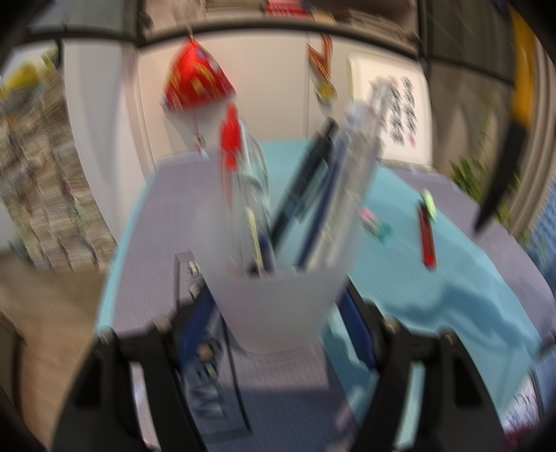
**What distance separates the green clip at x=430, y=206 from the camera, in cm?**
In camera coordinates, the green clip at x=430, y=206 has a depth of 24.9 centimeters.

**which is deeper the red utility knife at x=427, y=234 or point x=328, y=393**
Given the red utility knife at x=427, y=234 and point x=328, y=393, the farther one from the lens is the red utility knife at x=427, y=234.

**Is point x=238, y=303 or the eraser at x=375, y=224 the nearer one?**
Looking at point x=238, y=303 and the eraser at x=375, y=224, the camera sits closer to point x=238, y=303.

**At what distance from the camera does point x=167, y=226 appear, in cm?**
The range from the camera to point x=167, y=226 is 22.6 centimeters.

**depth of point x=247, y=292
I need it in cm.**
In camera coordinates, point x=247, y=292 has a depth of 7.5 centimeters.

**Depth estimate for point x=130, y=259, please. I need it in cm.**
The z-distance from the camera to point x=130, y=259 is 18.4 centimeters.

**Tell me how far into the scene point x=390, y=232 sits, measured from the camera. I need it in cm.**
Point x=390, y=232 appears at a camera distance of 20.4 centimeters.

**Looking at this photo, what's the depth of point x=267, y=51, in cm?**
Relative to the camera, point x=267, y=51 sits at a depth of 46.3 centimeters.

